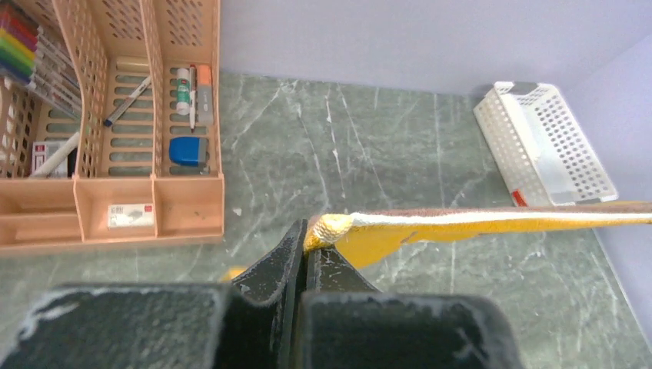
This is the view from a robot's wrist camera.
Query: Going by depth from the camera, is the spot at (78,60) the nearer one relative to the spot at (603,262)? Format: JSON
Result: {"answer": true}
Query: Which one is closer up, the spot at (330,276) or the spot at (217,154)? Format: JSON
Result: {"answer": "spot at (330,276)"}
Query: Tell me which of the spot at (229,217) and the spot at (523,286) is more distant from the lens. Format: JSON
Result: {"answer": "spot at (523,286)"}
